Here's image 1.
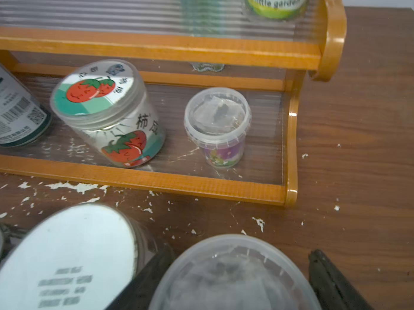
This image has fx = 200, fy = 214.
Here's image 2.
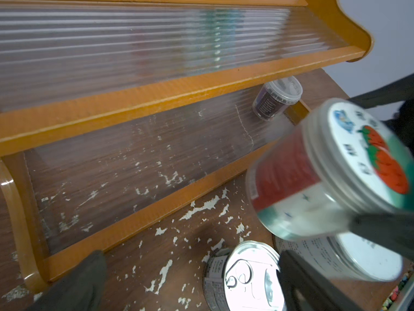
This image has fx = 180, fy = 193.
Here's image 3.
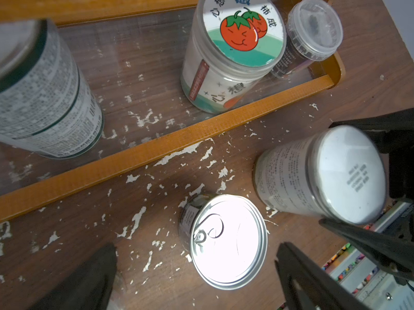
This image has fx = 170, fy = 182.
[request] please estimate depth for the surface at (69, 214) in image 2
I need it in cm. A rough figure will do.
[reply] 20 centimeters
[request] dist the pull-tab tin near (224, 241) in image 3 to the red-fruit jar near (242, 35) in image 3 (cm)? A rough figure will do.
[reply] 17 centimeters
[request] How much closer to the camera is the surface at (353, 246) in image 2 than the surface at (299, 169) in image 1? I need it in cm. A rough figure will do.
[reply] 5 centimeters
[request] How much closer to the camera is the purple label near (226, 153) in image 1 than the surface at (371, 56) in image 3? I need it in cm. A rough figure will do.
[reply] 16 centimeters
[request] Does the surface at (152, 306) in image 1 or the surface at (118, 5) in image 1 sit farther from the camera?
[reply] The surface at (118, 5) in image 1
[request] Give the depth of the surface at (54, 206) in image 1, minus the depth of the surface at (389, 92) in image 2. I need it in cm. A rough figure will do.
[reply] 12 centimeters
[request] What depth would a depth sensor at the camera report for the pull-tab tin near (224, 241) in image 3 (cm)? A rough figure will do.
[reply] 16 centimeters
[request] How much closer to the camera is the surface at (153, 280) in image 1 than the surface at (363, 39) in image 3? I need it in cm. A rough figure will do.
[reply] 30 centimeters
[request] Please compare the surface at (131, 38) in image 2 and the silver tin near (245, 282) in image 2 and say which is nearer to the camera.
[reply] The surface at (131, 38) in image 2
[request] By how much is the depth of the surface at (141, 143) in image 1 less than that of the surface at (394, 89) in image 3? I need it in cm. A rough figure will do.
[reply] 14 centimeters
